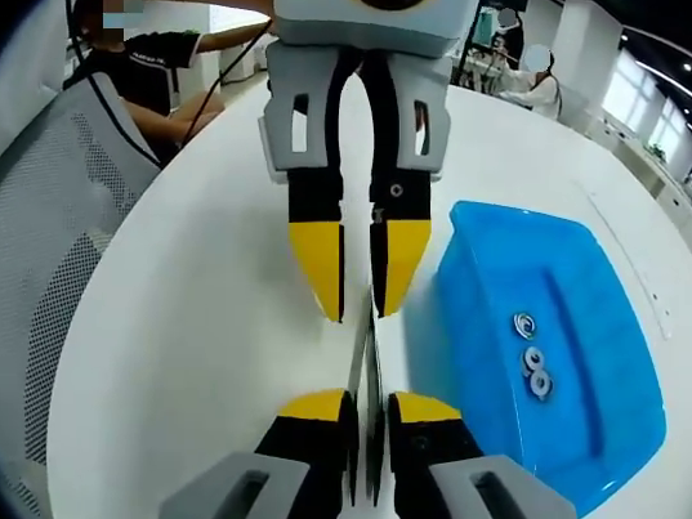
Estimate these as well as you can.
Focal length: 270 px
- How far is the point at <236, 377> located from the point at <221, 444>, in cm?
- Approx. 4 centimeters
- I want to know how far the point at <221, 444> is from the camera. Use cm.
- Approx. 10 centimeters
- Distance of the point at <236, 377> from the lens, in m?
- Approx. 0.12 meters
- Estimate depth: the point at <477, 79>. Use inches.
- Approx. 64 inches
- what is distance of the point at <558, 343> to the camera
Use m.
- Approx. 0.13 meters
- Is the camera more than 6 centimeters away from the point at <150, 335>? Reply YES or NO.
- YES
